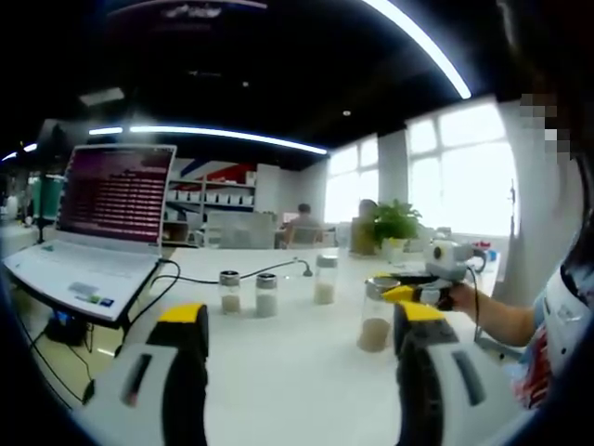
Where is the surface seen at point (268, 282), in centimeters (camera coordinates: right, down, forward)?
(-7.0, 12.7, 37.9)

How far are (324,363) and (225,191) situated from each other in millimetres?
5268

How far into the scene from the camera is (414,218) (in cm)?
102.8

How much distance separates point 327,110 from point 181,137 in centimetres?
368.7

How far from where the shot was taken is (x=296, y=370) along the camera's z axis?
8.52 inches

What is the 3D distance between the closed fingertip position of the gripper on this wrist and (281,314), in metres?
0.319

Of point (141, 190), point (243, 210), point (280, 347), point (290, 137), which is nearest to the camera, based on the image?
point (280, 347)

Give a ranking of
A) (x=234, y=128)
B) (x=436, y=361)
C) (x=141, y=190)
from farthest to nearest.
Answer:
(x=234, y=128) > (x=141, y=190) > (x=436, y=361)

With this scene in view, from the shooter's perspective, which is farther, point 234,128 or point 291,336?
point 234,128

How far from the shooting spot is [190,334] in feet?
0.230

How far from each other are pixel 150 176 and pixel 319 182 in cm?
490.0

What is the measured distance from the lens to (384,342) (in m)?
0.265

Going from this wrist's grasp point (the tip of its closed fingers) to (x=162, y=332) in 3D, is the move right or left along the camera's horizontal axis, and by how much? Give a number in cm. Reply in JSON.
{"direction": "left", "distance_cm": 6.7}

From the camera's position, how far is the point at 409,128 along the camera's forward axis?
102.03 inches

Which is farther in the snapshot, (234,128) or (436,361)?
(234,128)

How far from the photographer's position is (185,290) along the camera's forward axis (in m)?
0.444

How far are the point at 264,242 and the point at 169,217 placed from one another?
4132mm

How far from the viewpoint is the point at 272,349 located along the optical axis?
0.862 ft

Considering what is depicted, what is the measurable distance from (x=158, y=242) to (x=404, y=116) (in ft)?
11.482

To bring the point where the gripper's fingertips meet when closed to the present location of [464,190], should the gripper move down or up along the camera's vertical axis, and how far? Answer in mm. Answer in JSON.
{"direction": "up", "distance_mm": 441}

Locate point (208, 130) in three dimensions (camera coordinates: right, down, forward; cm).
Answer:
(-179.0, -170.9, 307.9)

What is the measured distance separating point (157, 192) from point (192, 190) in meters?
5.123

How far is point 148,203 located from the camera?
31.0 centimetres

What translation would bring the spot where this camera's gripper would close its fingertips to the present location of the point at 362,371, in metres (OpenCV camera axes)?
(0.090, 0.169, 0.085)

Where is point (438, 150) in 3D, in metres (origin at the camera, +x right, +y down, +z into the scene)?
(1.946, -1.010, 2.137)

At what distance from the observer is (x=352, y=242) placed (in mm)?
1351

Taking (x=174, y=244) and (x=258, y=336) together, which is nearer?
(x=258, y=336)
